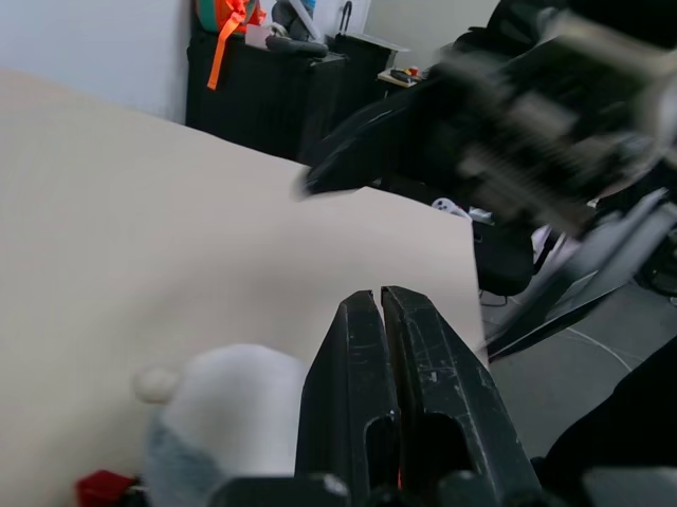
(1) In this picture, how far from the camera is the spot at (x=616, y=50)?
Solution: 123 millimeters
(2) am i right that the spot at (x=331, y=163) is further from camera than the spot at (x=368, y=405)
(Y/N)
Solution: Y
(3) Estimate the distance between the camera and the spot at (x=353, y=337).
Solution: 73 millimeters
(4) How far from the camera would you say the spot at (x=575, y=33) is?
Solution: 127 millimeters
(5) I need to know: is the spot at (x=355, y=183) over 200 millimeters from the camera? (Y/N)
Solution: N
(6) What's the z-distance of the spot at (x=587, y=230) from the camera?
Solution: 130 millimeters
